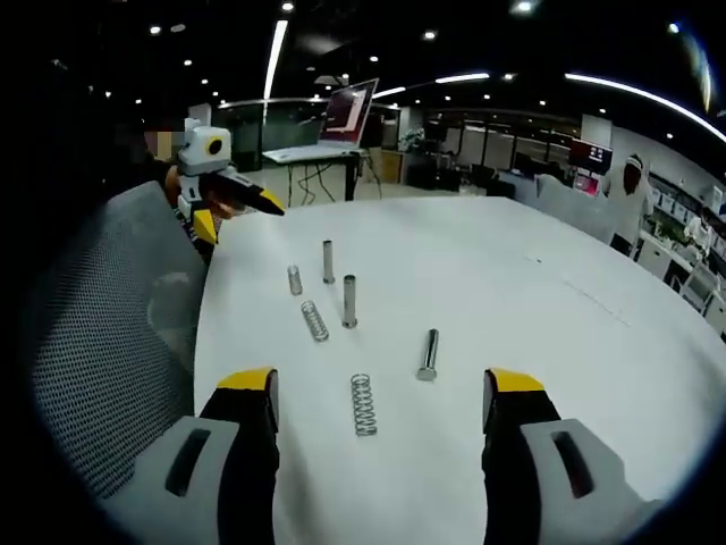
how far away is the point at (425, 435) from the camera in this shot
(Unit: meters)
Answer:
The depth is 0.146 meters.
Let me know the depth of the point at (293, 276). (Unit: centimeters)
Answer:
About 31.0 centimeters from the camera.
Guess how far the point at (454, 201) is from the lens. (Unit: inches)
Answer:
Close to 31.7 inches.
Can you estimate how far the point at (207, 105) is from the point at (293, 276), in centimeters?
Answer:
Around 576.1 centimeters.
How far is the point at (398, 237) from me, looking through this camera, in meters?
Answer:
Roughly 0.471 meters.
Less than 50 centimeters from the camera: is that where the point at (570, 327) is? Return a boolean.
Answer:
True
